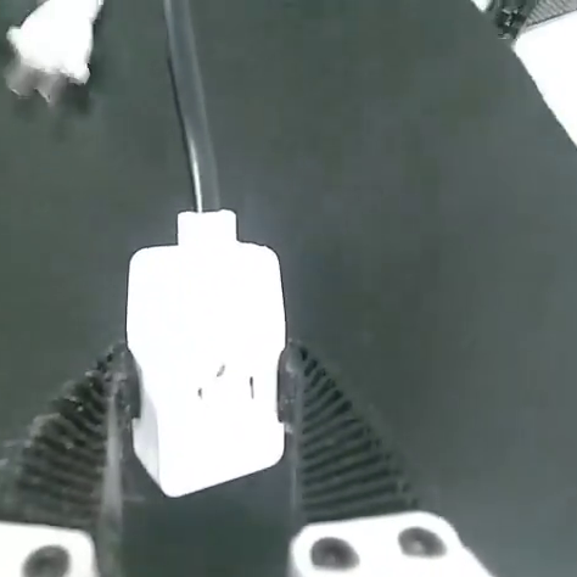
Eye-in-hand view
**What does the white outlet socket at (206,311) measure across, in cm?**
3.4 cm

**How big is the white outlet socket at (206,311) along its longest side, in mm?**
63 mm

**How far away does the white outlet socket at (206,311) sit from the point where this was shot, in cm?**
12.2 cm

